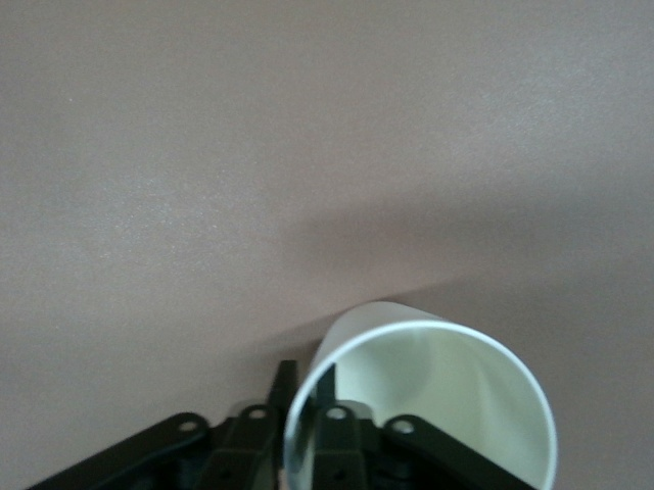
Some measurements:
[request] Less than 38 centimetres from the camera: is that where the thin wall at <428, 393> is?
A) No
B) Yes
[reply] B
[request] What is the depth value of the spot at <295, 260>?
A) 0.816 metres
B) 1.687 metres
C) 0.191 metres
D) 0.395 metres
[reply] C
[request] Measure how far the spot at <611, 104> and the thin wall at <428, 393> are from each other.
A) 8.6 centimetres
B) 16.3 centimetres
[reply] B
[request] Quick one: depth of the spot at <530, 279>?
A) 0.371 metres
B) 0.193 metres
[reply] B
